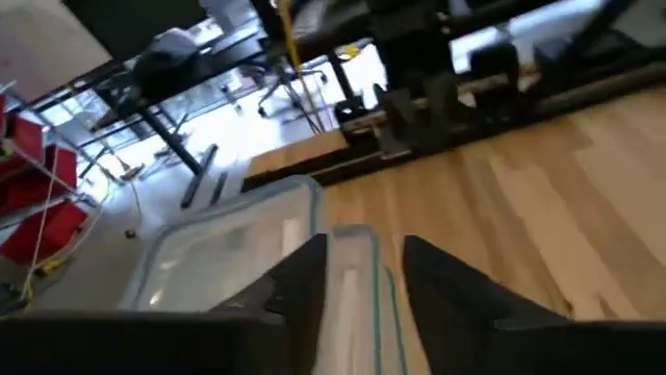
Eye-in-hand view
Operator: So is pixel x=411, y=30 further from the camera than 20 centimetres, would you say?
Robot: yes
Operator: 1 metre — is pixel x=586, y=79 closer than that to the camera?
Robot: yes
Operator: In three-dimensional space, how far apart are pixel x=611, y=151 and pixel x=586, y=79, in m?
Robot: 0.131 metres
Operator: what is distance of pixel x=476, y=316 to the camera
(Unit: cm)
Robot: 6.6 centimetres
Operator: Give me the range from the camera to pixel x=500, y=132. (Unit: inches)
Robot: 21.4 inches
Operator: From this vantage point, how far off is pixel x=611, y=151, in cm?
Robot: 44.5 centimetres
